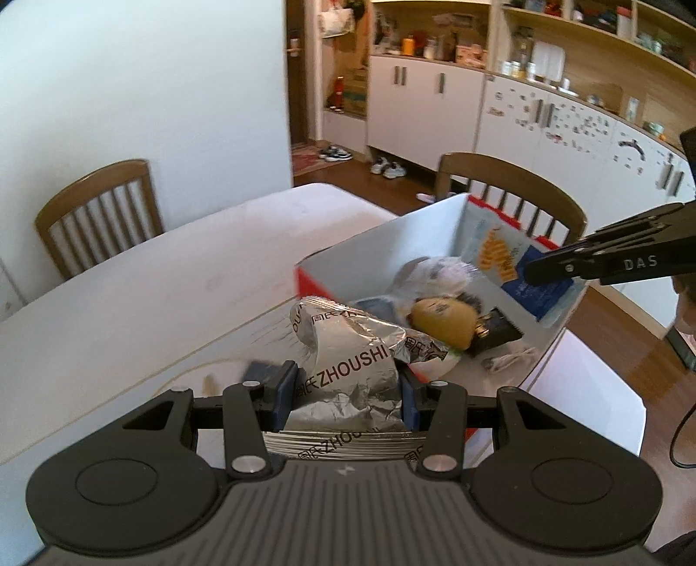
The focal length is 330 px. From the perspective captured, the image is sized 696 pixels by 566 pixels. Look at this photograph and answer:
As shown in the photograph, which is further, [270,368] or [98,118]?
[98,118]

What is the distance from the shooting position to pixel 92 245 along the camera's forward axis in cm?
89.7

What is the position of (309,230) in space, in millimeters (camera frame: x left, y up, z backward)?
(61, 102, -540)

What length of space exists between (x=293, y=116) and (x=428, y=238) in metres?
2.91

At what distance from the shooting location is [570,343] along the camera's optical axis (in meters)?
0.36

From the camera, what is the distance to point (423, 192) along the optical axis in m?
2.30

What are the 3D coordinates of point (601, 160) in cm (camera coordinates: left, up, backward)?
(-134.7, 68.9, -121.4)

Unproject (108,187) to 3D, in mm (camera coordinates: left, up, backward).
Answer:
(787, 345, -829)

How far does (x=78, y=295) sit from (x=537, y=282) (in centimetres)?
62.2

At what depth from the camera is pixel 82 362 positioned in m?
0.32

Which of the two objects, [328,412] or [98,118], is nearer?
[328,412]

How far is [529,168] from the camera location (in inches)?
62.53

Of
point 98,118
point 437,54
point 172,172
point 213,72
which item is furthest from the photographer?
point 437,54

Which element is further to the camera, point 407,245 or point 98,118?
point 98,118

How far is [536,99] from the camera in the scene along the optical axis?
1.34 m

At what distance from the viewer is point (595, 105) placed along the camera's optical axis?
1.22 m

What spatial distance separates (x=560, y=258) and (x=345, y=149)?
2.93 meters

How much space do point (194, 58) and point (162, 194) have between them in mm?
518

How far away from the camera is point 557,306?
202 millimetres

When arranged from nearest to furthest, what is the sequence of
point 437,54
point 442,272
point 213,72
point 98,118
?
point 442,272 → point 98,118 → point 213,72 → point 437,54

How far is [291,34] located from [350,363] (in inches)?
125.40

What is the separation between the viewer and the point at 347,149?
278.2 centimetres

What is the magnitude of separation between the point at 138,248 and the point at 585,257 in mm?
629
